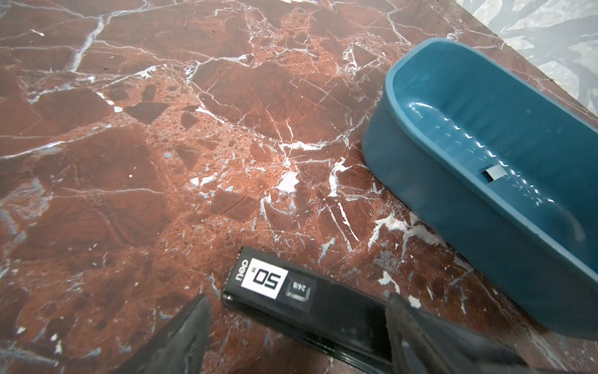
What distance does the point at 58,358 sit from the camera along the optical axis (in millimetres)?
102

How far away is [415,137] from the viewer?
0.427 feet

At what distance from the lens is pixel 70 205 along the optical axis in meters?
0.132

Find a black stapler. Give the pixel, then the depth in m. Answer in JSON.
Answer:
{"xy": [323, 311], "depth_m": 0.101}

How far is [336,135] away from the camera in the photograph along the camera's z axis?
0.209m

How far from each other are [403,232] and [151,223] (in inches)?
7.41

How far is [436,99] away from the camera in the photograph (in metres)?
0.244

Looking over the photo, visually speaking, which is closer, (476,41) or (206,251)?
(206,251)

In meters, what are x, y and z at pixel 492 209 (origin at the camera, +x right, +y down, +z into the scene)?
(0.113, 0.013, 0.121)

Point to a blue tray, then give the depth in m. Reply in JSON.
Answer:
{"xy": [404, 155], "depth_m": 0.148}

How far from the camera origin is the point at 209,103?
0.634 feet

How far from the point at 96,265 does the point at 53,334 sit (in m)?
0.032

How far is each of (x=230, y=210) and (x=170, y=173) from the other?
0.052 meters

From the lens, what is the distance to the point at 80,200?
0.134 metres

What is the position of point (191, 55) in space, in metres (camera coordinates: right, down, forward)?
(-0.110, -0.126, 0.216)

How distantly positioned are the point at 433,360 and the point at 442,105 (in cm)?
26.1

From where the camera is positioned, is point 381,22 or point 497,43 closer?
point 381,22

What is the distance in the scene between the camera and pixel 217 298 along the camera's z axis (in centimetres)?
12.7

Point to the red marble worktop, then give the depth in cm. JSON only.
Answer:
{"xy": [162, 146], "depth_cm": 16.4}

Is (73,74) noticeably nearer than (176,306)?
No
